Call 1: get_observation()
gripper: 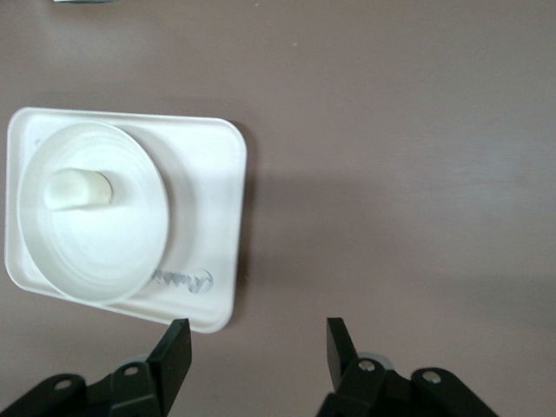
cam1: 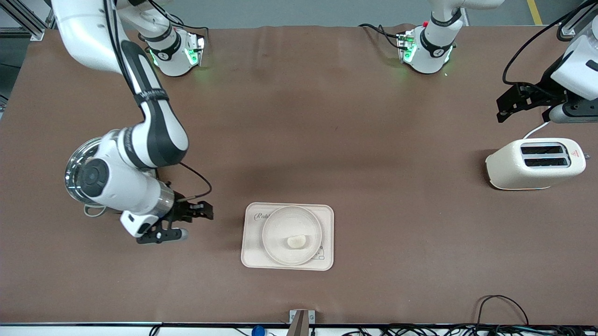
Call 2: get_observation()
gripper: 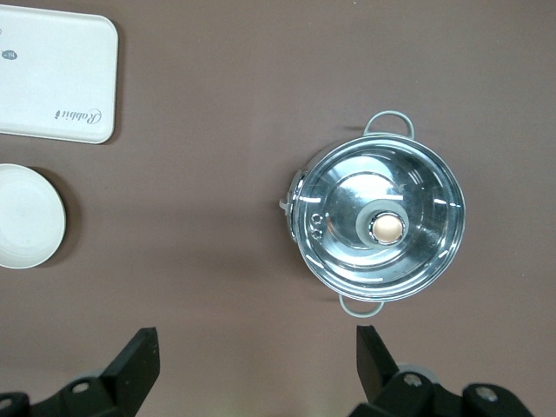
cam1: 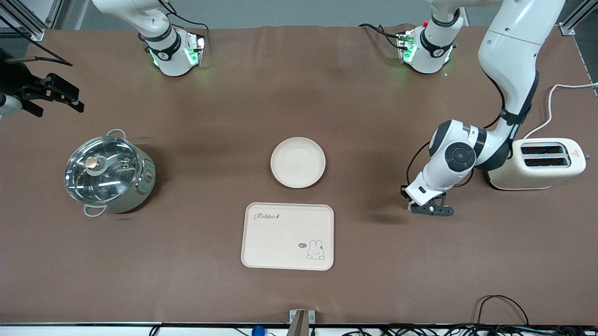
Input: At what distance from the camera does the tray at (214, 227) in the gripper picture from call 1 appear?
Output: Maybe 35.0 centimetres.
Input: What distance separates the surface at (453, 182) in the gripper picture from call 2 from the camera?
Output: About 47.4 centimetres from the camera.
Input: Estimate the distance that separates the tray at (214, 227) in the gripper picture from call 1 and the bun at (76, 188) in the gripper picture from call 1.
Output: Straight line: 14.4 centimetres.
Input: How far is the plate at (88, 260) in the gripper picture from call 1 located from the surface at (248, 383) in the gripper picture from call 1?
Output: My estimate is 23.2 centimetres.
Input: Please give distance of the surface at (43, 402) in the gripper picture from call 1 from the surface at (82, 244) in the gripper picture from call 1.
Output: Roughly 34.0 centimetres in a straight line.
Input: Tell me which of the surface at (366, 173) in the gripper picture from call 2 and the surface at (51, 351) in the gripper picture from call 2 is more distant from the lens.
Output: Looks like the surface at (51, 351) in the gripper picture from call 2.
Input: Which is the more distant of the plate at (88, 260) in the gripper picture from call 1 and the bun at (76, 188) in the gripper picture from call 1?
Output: The plate, by depth.
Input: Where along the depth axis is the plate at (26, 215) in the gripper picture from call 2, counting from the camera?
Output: Depth: 63.4 centimetres.
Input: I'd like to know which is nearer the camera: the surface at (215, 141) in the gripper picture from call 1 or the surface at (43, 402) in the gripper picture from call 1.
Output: the surface at (43, 402) in the gripper picture from call 1
